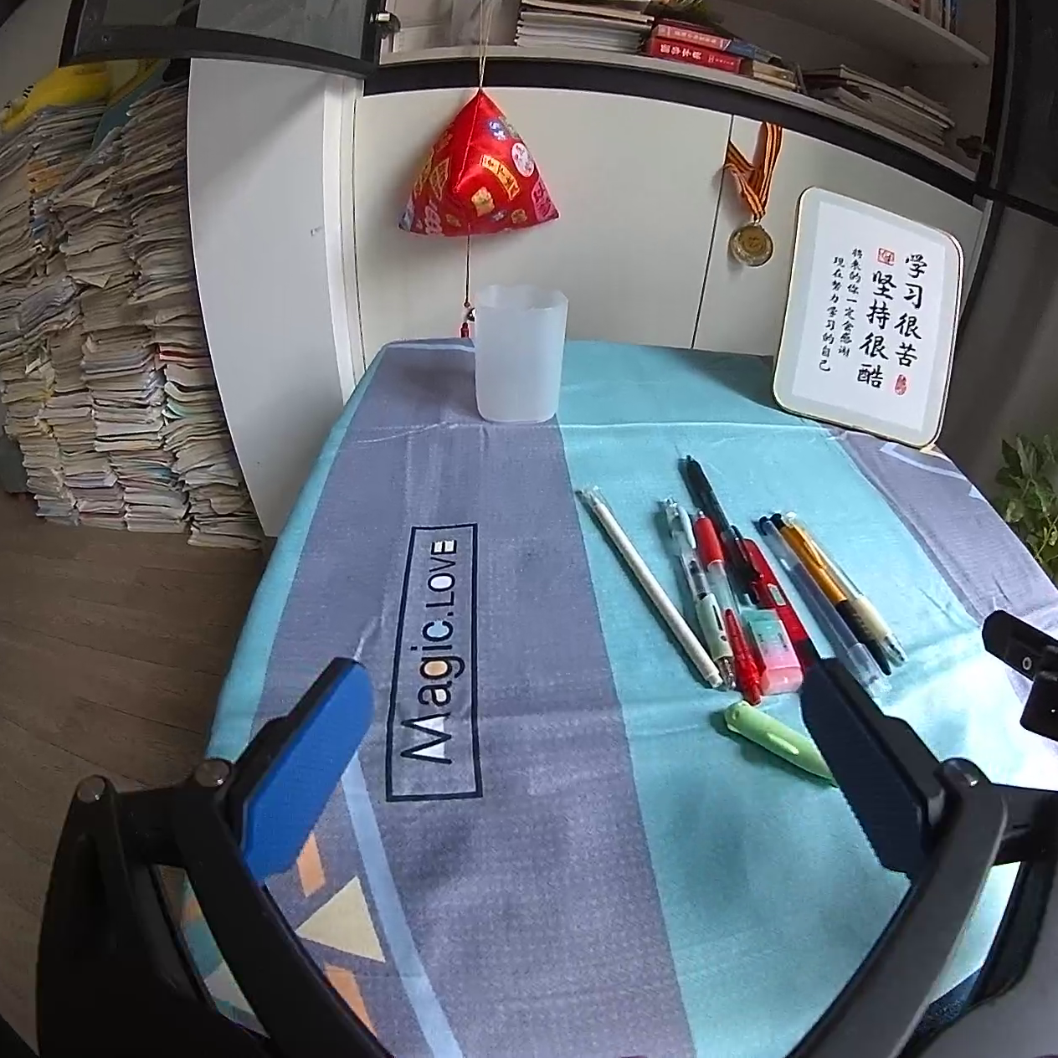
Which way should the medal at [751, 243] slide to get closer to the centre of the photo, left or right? left
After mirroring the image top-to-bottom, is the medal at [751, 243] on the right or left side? right
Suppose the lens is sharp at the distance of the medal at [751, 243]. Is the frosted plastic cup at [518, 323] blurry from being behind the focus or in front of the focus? in front of the focus
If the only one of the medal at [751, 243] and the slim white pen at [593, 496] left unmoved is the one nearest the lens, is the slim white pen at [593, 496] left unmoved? yes
